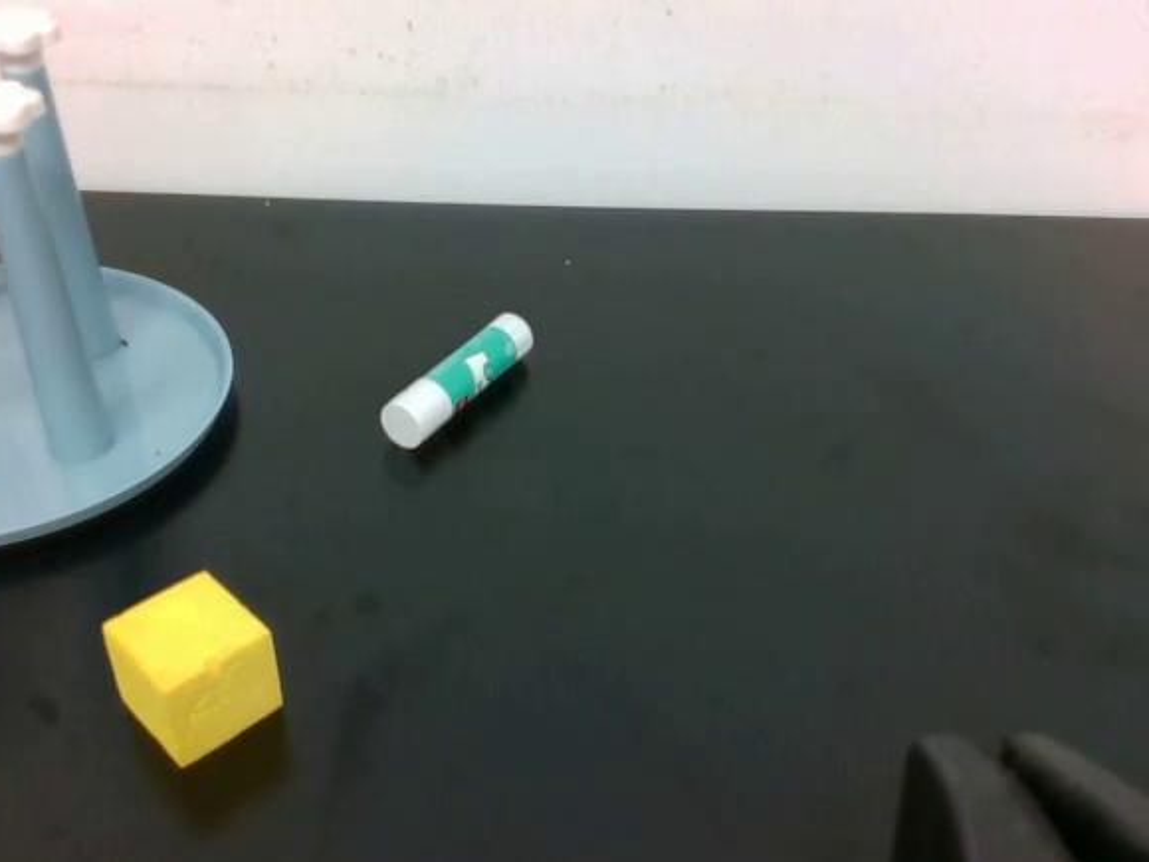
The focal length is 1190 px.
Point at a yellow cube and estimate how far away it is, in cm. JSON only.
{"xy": [191, 664], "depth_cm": 33.4}
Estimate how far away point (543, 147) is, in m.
0.628
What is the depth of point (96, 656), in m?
0.381
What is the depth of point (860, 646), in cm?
39.2
